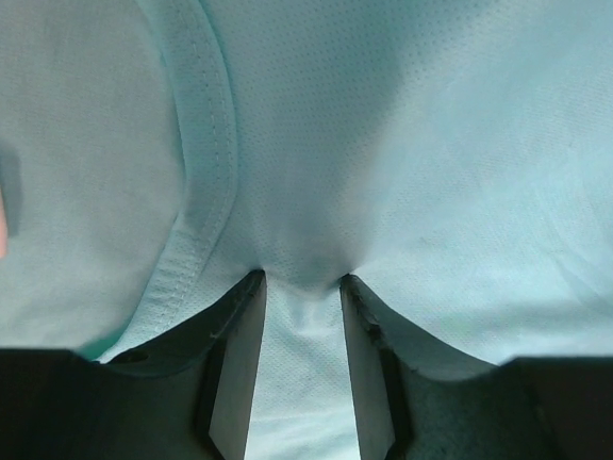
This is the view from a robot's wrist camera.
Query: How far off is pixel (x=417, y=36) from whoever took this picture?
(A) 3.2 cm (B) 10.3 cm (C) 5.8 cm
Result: (B) 10.3 cm
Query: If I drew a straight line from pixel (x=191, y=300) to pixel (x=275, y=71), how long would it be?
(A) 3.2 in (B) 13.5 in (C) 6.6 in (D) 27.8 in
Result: (A) 3.2 in
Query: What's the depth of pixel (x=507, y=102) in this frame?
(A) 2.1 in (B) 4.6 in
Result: (B) 4.6 in
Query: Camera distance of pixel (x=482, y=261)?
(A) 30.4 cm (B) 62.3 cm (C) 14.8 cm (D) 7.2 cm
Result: (C) 14.8 cm
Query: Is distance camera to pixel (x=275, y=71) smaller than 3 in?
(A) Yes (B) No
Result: (B) No
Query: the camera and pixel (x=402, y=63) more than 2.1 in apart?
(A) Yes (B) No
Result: (A) Yes
